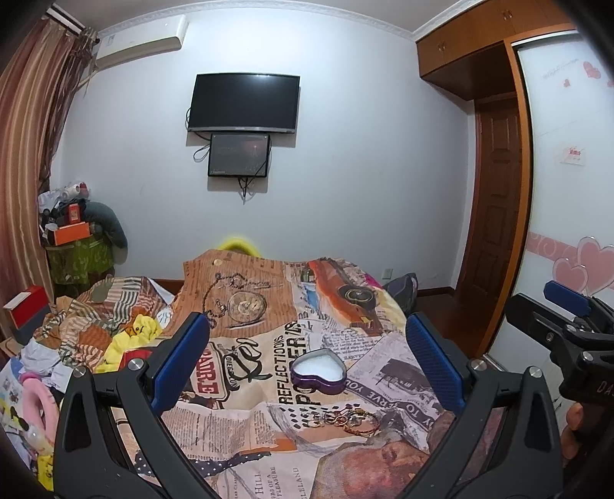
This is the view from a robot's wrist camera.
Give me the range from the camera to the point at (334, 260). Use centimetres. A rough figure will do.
Looking through the camera, the point at (334, 260) is about 106 cm away.
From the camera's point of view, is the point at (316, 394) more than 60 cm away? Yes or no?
no
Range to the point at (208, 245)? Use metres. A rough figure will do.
From the lens, the point at (208, 245) is about 1.56 m away.
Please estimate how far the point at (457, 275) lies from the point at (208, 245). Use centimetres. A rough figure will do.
The point at (457, 275) and the point at (208, 245) are 230 cm apart.
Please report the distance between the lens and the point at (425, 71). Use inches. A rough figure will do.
The point at (425, 71) is at a depth of 56 in.
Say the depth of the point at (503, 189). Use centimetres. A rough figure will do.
The point at (503, 189) has a depth from the camera of 144 cm.
